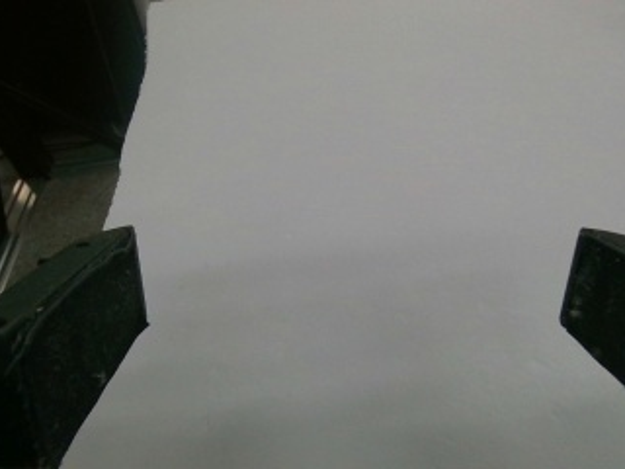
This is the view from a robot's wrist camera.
Relative to the camera, the spot at pixel column 45, row 122 sits at a depth of 42.8 inches.
Between the spot at pixel column 547, row 49 and the spot at pixel column 608, row 378, the one that comes first in depth is the spot at pixel column 608, row 378.
Of the spot at pixel column 350, row 30 and the spot at pixel column 473, row 178, the shallower in depth is the spot at pixel column 473, row 178.
Depth comparison of the spot at pixel column 295, row 47 and the spot at pixel column 499, row 419: the farther is the spot at pixel column 295, row 47.
The actual distance between the spot at pixel column 350, row 30 and the spot at pixel column 295, row 47 is close to 1.9 inches.
The estimated distance from the spot at pixel column 473, row 178 to the spot at pixel column 45, row 122 is 47.3 inches.
